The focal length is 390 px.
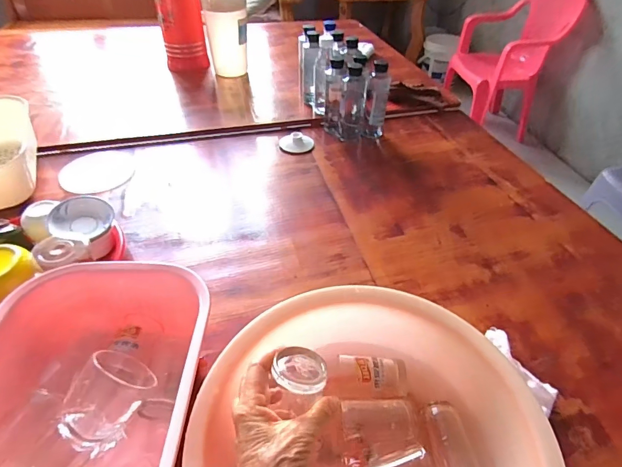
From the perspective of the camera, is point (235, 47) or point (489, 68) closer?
point (235, 47)

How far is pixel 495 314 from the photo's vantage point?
0.587m

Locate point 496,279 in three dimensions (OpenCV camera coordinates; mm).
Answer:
(300, 74, 636)

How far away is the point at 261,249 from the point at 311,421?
39.6 cm

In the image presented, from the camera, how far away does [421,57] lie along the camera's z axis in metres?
2.333

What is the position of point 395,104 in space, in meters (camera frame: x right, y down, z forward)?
(0.229, -0.349, 1.064)

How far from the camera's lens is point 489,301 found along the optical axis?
0.605 meters

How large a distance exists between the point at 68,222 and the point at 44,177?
0.284m

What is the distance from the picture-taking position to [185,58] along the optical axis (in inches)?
47.43

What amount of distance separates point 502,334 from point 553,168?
5.145ft

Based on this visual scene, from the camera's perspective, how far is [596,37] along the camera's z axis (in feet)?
4.834

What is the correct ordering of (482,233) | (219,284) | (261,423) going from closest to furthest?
(261,423) < (219,284) < (482,233)

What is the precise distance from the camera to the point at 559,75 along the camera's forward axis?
64.31 inches

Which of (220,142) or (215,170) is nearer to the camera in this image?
(215,170)

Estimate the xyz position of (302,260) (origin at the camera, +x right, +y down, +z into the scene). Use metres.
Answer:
(-0.014, 0.045, 0.662)

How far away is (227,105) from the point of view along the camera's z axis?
3.515 feet

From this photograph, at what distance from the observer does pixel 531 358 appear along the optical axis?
52.9 cm

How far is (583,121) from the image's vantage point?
158.2 cm

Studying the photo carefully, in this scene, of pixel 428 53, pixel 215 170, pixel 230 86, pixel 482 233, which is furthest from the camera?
pixel 428 53

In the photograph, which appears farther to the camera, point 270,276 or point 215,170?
point 215,170

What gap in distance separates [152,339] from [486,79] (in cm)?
173.4

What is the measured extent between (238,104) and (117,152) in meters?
0.332

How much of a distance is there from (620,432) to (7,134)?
3.918 ft
